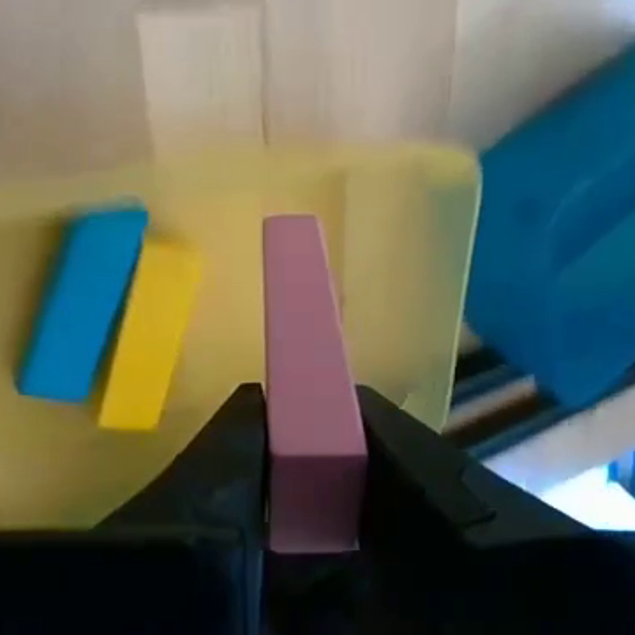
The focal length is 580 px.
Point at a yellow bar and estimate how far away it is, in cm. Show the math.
Pixel: (164, 281)
Edges: (121, 331), (181, 346)
Apparent size = √((181 - 121)² + (346 - 331)²) = 62 px
Physical size ≈ 2.4 cm
Distance = focal length × physical size / apparent size = 580 × 2.4 / 62 = 22.5 cm
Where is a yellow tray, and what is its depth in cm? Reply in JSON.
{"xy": [16, 457], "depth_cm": 22.5}
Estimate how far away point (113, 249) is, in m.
0.193
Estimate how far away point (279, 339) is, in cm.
9.9
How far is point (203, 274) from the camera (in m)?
0.234
